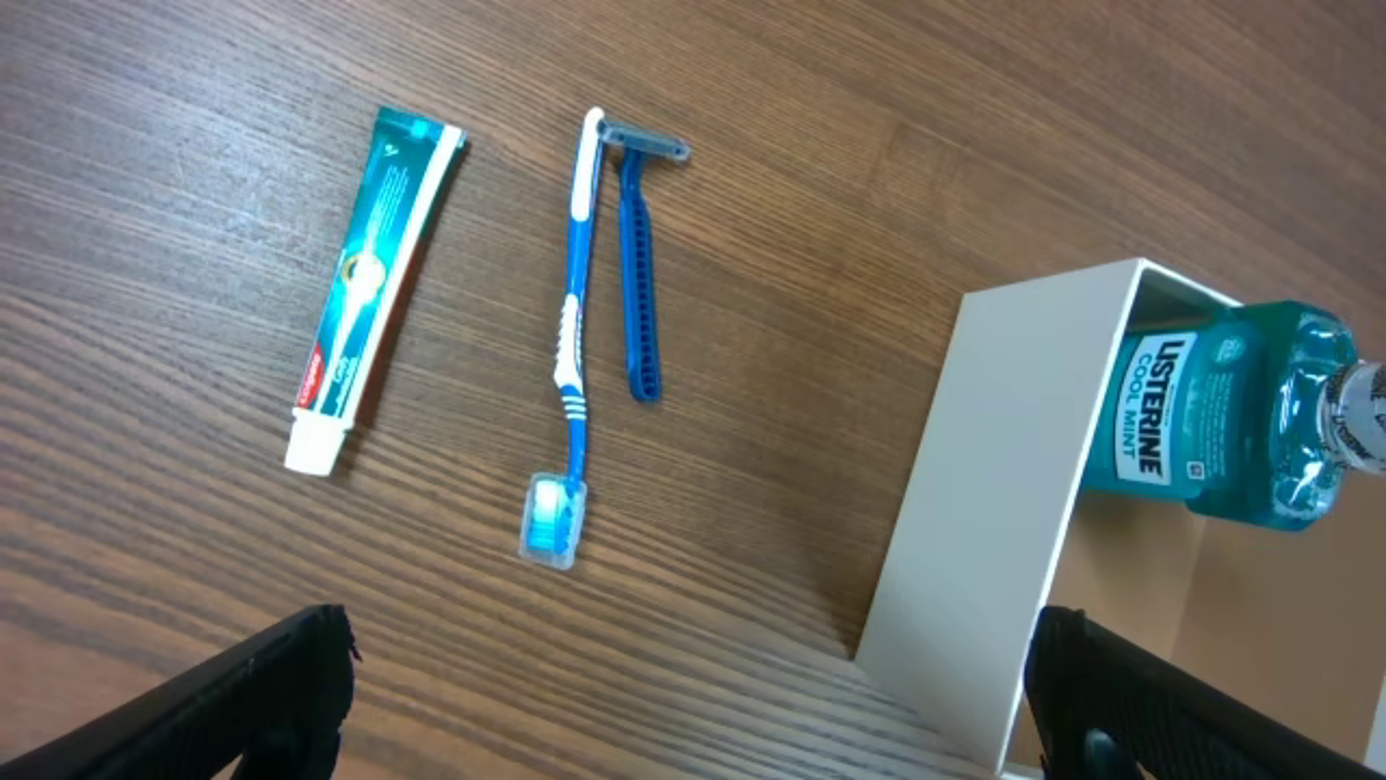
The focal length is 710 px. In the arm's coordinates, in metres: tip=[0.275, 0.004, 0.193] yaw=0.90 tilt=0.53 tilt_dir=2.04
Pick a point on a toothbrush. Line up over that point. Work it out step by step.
Toothbrush: at (555, 505)
Spot straight below the gripper: (576, 485)
Gap right in the image ≈ -0.009 m
Gap up in the image ≈ -0.008 m
Image right, in the arm's axes = (cos(yaw), sin(yaw)) = (cos(0.90), sin(0.90)) = (0.622, 0.783)
Image up, in the arm's axes = (-sin(yaw), cos(yaw)) = (-0.783, 0.622)
Move = gap right · image right + gap up · image up = -0.009 · (0.622, 0.783) + (-0.008) · (-0.783, 0.622) = (0.001, -0.012) m
Target = tip + move = (0.275, 0.004) + (0.001, -0.012) = (0.276, -0.008) m
Length of the move = √(0.001² + (-0.012)²) = 0.012 m
Lined up before moving (within 0.02 m)? 0.012 < 0.02, so yes
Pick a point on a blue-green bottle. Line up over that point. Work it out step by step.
Blue-green bottle: at (1244, 404)
Spot straight below the gripper: (576, 485)
Gap right in the image ≈ 0.203 m
Gap up in the image ≈ 0.034 m
Image right, in the arm's axes = (cos(yaw), sin(yaw)) = (cos(0.90), sin(0.90)) = (0.622, 0.783)
Image up, in the arm's axes = (-sin(yaw), cos(yaw)) = (-0.783, 0.622)
Move = gap right · image right + gap up · image up = 0.203 · (0.622, 0.783) + 0.034 · (-0.783, 0.622) = (0.100, 0.180) m
Target = tip + move = (0.275, 0.004) + (0.100, 0.180) = (0.375, 0.184) m
Length of the move = √(0.100² + 0.180²) = 0.206 m
Lined up before moving (within 0.02 m)? 0.206 ≥ 0.02, so no
